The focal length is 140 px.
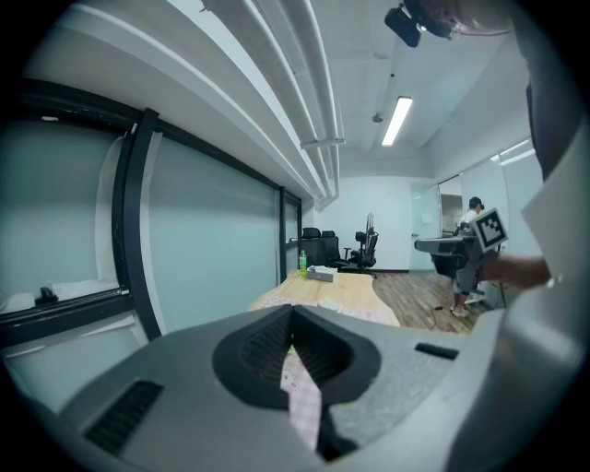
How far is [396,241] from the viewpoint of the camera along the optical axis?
2989 millimetres

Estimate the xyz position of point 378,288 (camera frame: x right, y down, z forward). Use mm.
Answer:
(1622, 1009, 2377)

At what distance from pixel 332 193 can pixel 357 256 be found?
157.7cm

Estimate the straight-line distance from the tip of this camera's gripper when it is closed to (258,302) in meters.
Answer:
0.77

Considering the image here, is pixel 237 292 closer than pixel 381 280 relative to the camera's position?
Yes

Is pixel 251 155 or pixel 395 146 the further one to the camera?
pixel 395 146

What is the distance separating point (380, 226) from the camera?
3105mm

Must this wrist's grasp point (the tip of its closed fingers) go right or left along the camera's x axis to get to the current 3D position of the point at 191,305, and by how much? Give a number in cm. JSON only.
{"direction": "left", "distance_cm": 68.5}

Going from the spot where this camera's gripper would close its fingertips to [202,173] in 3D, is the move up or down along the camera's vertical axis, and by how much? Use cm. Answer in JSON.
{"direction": "up", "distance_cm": 48.4}

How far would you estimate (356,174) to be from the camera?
3.22 m

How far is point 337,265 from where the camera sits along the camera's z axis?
262.6 centimetres

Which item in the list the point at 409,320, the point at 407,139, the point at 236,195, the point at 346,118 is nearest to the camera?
the point at 236,195

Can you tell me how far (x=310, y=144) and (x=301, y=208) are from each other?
1.63 metres

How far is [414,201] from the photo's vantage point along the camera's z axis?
2.79 metres

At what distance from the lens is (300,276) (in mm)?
1231

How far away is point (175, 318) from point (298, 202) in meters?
2.37

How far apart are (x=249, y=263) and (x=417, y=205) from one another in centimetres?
391.1

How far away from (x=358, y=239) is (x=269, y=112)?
1954 mm

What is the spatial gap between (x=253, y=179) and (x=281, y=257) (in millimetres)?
1096

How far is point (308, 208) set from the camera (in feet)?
8.89

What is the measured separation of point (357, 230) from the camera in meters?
3.27

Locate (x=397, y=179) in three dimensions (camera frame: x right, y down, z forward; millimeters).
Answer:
(2600, -1440, 2906)

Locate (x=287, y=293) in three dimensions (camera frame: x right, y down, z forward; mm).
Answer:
(-51, 385, 891)

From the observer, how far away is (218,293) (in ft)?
3.14

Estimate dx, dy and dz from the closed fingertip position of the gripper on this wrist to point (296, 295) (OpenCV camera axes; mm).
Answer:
(2, 331, 750)

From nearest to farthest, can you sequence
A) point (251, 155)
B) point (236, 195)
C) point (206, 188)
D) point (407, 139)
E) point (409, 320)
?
point (206, 188), point (251, 155), point (236, 195), point (409, 320), point (407, 139)

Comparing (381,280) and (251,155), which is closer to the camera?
(251,155)
